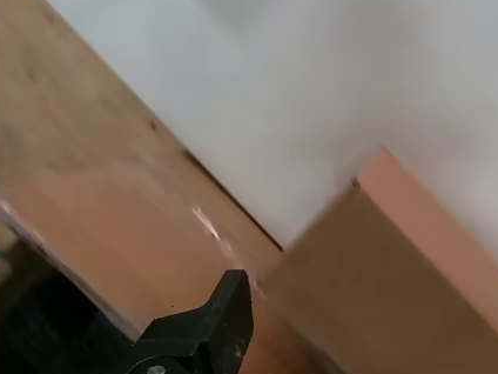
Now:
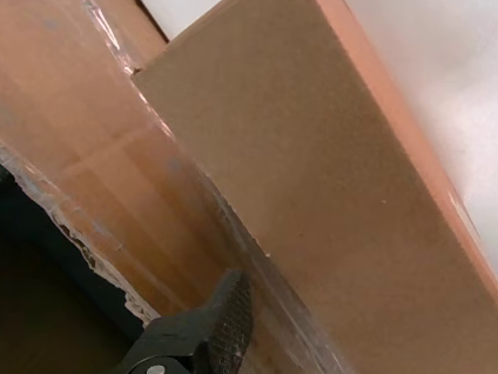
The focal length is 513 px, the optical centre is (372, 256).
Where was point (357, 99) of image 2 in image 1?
[421, 267]
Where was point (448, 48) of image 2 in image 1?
[478, 177]
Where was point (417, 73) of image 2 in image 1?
[456, 202]
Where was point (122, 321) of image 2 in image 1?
out of view
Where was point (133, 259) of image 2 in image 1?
out of view
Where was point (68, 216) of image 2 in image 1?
out of view
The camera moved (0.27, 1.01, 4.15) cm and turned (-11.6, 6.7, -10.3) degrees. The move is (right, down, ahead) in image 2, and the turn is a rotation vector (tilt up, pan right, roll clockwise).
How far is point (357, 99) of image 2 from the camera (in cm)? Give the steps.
Same point in image 1: (421, 267)
Lens distortion: small
With the camera's turn undone = (421, 267) rotated by (11.6, -6.7, 10.3) degrees = (368, 166)
Parallax in y = 166 - 99 = 67 px
Pixels from centre = 166 - 256 = -90 px
Depth = (focal length * move down - pixels from centre * move ahead) / parallax = (513 * 1.01 - (-90) * 4.15) / 67 = (518.13 - (-373.5)) / 67 = 891.63 / 67 = 13.3 cm
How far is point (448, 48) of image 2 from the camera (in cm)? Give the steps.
Same point in image 1: (478, 177)
Lens distortion: small
With the camera's turn undone = (478, 177) rotated by (11.6, -6.7, 10.3) degrees = (443, 85)
Parallax in y = 85 - 48 = 37 px
Pixels from centre = 85 - 256 = -171 px
Depth = (focal length * move down - pixels from centre * move ahead) / parallax = (513 * 1.01 - (-171) * 4.15) / 37 = (518.13 - (-709.65)) / 37 = 1227.78 / 37 = 33.2 cm
